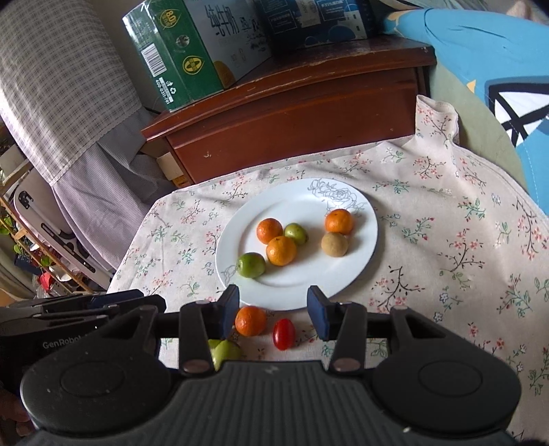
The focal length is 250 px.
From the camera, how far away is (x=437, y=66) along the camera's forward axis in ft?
0.794

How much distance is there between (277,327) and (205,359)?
0.586 feet

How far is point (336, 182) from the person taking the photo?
1.120 ft

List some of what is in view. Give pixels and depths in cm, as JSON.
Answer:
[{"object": "red cherry tomato", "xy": [283, 333], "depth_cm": 22.0}, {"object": "white plate", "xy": [343, 274], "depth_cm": 24.8}, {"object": "tan fruit", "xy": [334, 243], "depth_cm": 26.2}, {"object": "dark wooden cabinet", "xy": [292, 113], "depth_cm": 36.0}]

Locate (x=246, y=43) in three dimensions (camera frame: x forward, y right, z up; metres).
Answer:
(0.396, -0.047, 0.365)

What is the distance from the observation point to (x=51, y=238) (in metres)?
0.631

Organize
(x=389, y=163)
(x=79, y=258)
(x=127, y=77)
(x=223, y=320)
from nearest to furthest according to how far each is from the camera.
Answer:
(x=223, y=320)
(x=389, y=163)
(x=127, y=77)
(x=79, y=258)

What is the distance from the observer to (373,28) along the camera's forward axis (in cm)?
37.5

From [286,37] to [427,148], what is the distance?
0.399m

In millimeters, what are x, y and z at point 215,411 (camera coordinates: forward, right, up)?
(41, -11, -36)

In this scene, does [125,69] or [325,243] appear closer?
[325,243]

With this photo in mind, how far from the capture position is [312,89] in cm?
32.4

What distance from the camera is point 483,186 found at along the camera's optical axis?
0.210m

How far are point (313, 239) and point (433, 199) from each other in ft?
0.534

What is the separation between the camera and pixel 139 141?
0.599m

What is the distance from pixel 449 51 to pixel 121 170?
704mm

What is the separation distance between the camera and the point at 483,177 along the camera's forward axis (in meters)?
0.198

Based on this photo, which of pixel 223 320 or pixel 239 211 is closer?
pixel 223 320
